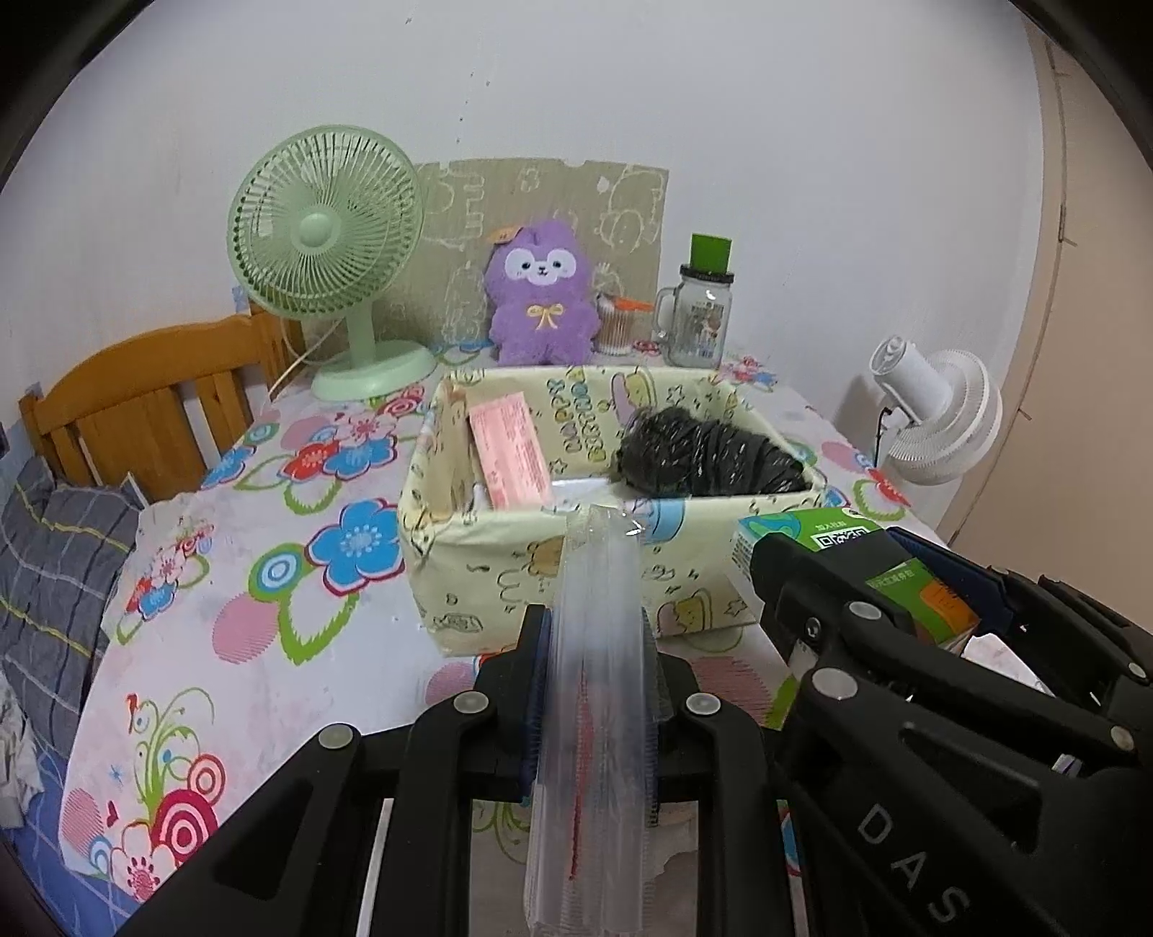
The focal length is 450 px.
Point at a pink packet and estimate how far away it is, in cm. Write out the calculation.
Position in the image: (507, 452)
Endpoints: (480, 463), (541, 447)
Size in pixels = √((541 - 480)² + (463 - 447)²) = 63 px
Physical size ≈ 4.1 cm
Distance = focal length × physical size / size in pixels = 450 × 4.1 / 63 = 29.3 cm
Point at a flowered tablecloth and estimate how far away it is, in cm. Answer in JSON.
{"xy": [236, 576], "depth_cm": 25.1}
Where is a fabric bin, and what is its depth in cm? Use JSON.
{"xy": [504, 569], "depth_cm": 18.0}
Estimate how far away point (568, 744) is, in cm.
7.4
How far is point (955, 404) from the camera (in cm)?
56.8
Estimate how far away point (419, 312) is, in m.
0.595
